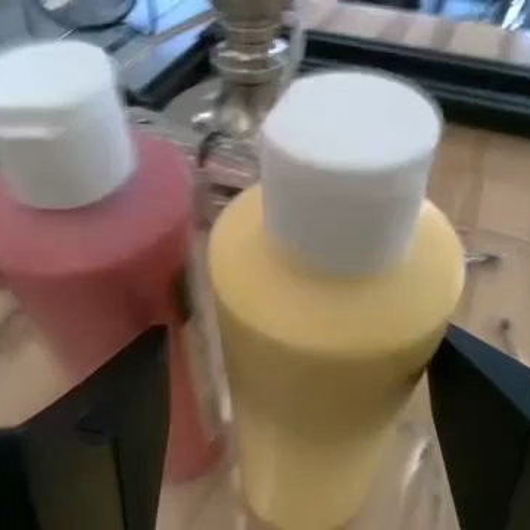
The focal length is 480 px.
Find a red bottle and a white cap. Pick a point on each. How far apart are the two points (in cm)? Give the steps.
Red bottle: pixel (81, 228), depth ≈ 9.4 cm
White cap: pixel (39, 89), depth ≈ 8.2 cm
Offset in the image plane ≈ 2.3 cm
Depth offset = 9.4 - 8.2 = 1.2 cm
Straight-line distance = sqrt(offset in the image plane^2 + depth offset^2) = sqrt(2.3^2 + 1.2^2) = 2.6 cm
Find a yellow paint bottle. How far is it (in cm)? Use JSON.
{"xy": [336, 256], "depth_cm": 7.4}
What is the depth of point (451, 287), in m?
0.080
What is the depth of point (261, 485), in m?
0.149
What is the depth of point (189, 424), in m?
0.160
